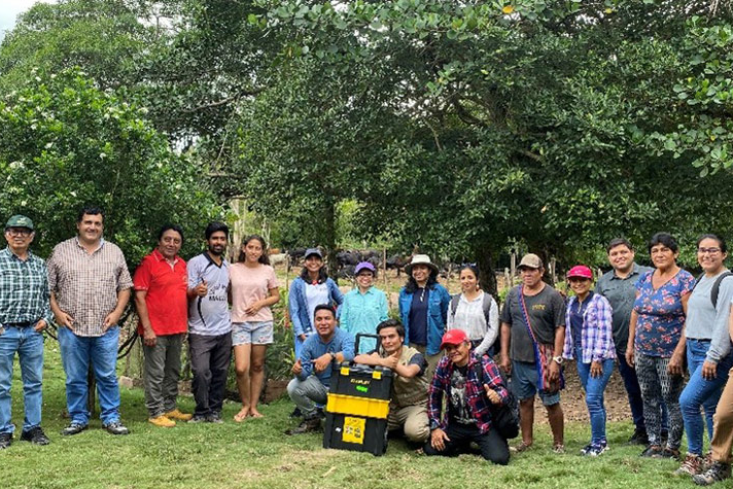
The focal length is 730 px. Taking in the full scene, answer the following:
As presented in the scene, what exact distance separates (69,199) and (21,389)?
3296mm

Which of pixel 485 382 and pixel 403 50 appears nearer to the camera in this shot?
pixel 485 382

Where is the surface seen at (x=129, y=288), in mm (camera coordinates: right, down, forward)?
(-1958, 366, 6069)

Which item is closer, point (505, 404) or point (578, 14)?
point (505, 404)

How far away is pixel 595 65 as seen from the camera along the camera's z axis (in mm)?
7676

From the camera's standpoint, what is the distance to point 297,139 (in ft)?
26.8

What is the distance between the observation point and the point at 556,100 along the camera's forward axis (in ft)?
24.7

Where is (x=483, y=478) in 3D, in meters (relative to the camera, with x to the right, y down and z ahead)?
(0.77, 1.55, 4.79)

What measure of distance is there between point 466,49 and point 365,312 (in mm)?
3072

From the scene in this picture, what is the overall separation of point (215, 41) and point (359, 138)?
106 inches

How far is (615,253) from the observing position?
5.49 metres

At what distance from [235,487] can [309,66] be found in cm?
496

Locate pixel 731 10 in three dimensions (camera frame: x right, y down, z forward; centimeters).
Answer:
(387, -248, 767)

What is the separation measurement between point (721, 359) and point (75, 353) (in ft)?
15.6

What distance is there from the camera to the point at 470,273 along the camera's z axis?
5730 millimetres

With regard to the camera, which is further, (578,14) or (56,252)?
(578,14)

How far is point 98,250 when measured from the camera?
235 inches

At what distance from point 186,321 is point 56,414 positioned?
5.44 feet

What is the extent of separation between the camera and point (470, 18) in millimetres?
6725

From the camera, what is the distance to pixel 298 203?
9059mm

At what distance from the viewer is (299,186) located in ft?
28.0
